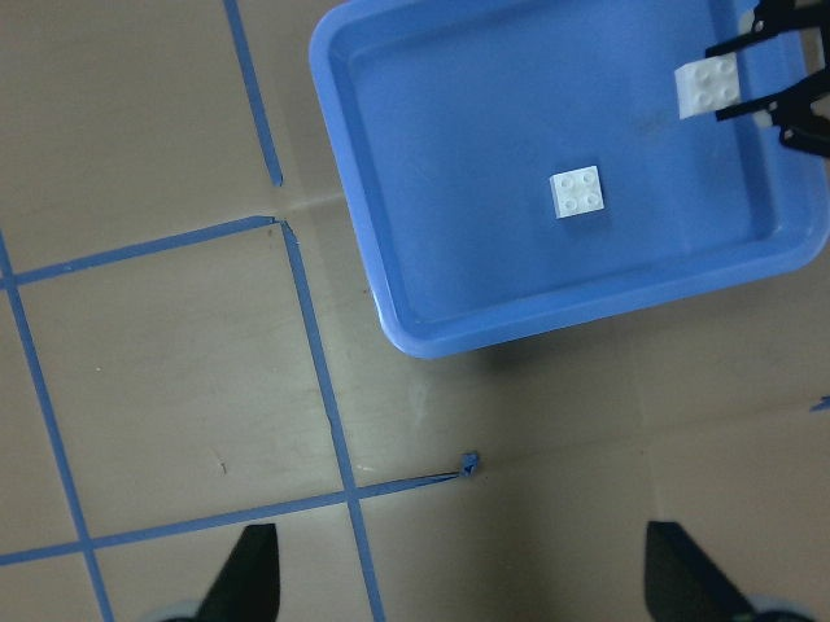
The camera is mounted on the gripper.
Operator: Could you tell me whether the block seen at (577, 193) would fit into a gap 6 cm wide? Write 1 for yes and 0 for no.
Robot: 1
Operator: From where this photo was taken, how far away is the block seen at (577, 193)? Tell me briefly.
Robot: The block seen at (577, 193) has a depth from the camera of 44.7 cm.
